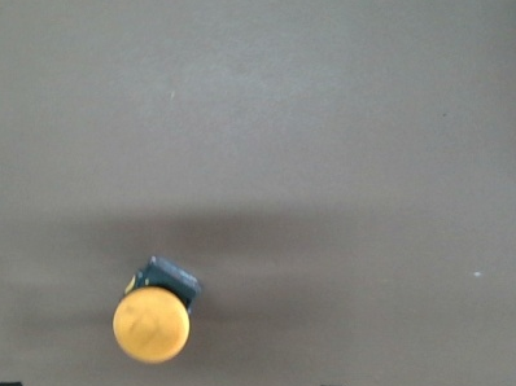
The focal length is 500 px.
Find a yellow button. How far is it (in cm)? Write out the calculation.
Pixel: (149, 317)
Edges: (151, 286), (151, 362)
Size in the image = 362 - 286 = 76 px
Real size ≈ 3.9 cm
Depth = focal length × real size / size in the image = 500 × 3.9 / 76 = 25.7 cm
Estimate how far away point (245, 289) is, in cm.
33.1
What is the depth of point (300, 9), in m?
0.31
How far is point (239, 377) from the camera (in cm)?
33.9
